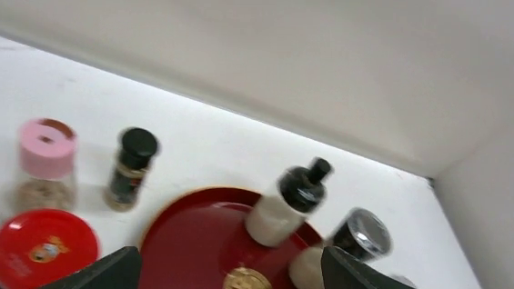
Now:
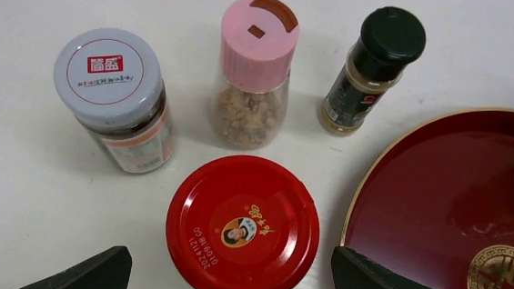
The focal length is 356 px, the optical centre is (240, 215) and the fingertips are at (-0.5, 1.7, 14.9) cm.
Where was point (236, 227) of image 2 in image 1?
[42, 250]
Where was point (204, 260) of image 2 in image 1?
[19, 271]
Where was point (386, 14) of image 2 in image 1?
[131, 130]
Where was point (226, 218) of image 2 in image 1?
[34, 245]
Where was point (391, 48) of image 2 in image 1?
[139, 149]
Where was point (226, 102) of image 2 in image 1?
[26, 192]
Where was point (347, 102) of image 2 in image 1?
[121, 186]
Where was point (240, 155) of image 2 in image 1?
[42, 210]
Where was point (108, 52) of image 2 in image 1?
out of view
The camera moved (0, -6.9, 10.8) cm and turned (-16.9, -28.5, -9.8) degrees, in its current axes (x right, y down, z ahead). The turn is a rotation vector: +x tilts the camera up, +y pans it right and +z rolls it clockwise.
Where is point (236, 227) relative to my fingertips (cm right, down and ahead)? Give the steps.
In image 1: (42, 250)
Lens distortion: small
With the camera's turn undone = (42, 250) rotated by (16.9, 28.5, 9.8) degrees = (241, 128)
Shift in y = 128 - 227 = -99 px
Pixels from centre = 128 - 215 = -87 px
Depth = (focal length · move down - pixels from centre · move ahead) / shift = (356 · (-6.9) - (-87) · 10.8) / (-99) = (-2456.4 - (-939.6)) / (-99) = -1516.8 / (-99) = 15.3 cm
Right of the camera = (x - centre x) · depth / focal length = (236 - 240) · 15.3 / 356 = -0.2 cm
Down from the camera = (y - centre y) · depth / focal length = (227 - 215) · 15.3 / 356 = 0.5 cm
From the fingertips = (right, down, depth) - fingertips = (-0.2, 0.5, 15.3) - (-0.5, 1.7, 14.9) = (0.3, -1.2, 0.4) cm
Between the fingers? maybe
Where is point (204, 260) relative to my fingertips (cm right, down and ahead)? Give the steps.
In image 1: (19, 271)
Lens distortion: small
With the camera's turn undone = (19, 271) rotated by (16.9, 28.5, 9.8) degrees = (222, 144)
Shift in y = 144 - 260 = -116 px
Pixels from centre = 144 - 215 = -71 px
Depth = (focal length · move down - pixels from centre · move ahead) / shift = (356 · (-6.9) - (-71) · 10.8) / (-116) = (-2456.4 - (-766.8)) / (-116) = -1689.6 / (-116) = 14.6 cm
Right of the camera = (x - centre x) · depth / focal length = (204 - 240) · 14.6 / 356 = -1.5 cm
Down from the camera = (y - centre y) · depth / focal length = (260 - 215) · 14.6 / 356 = 1.8 cm
From the fingertips = (right, down, depth) - fingertips = (-1.5, 1.8, 14.6) - (-0.5, 1.7, 14.9) = (-1.0, 0.1, -0.3) cm
Between the fingers? yes
